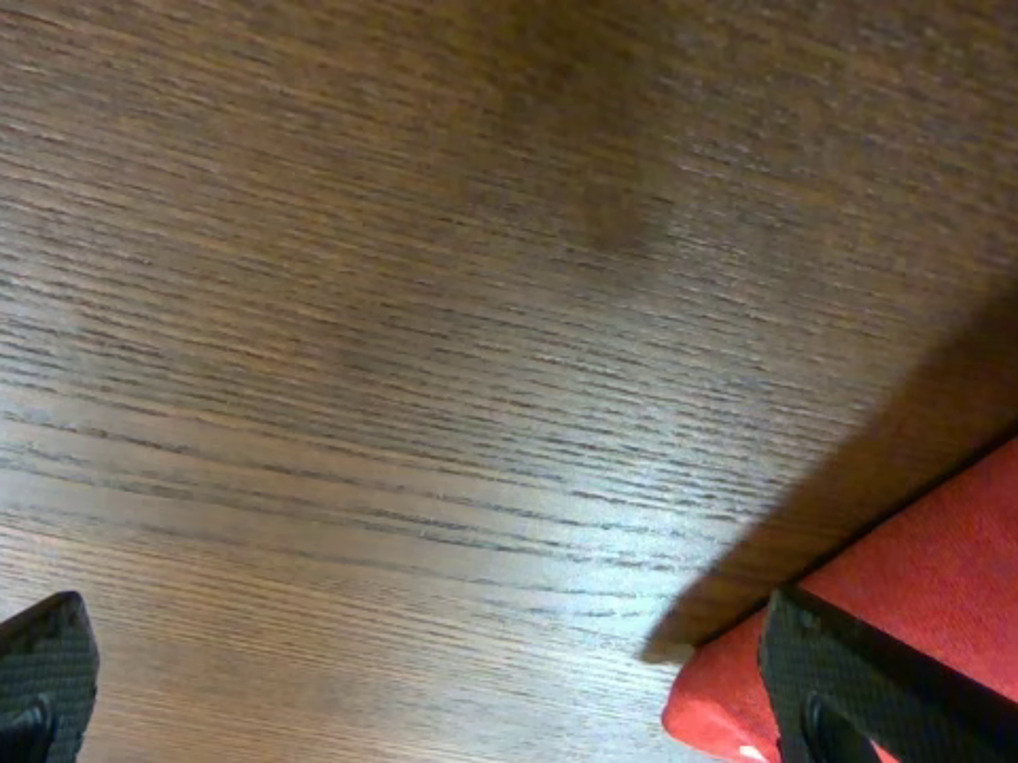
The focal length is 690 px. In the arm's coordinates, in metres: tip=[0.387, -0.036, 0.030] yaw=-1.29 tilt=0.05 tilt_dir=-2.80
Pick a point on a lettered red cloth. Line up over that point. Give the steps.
Lettered red cloth: at (974, 575)
Going straight down, the gripper lands at: (428, 461)
Gap right in the image ≈ 0.098 m
Gap up in the image ≈ -0.012 m
Image right, in the arm's axes = (cos(yaw), sin(yaw)) = (cos(-1.29), sin(-1.29)) = (0.277, -0.961)
Image up, in the arm's axes = (-sin(yaw), cos(yaw)) = (0.961, 0.277)
Move = gap right * image right + gap up * image up = 0.098 * (0.277, -0.961) + (-0.012) * (0.961, 0.277) = (0.016, -0.098) m
Goal = tip + move = (0.387, -0.036) + (0.016, -0.098) = (0.403, -0.134) m
Length of the move = sqrt(0.016^2 + (-0.098)^2) = 0.099 m
Lined up already (within 0.02 m)? 0.099 >= 0.02, so no
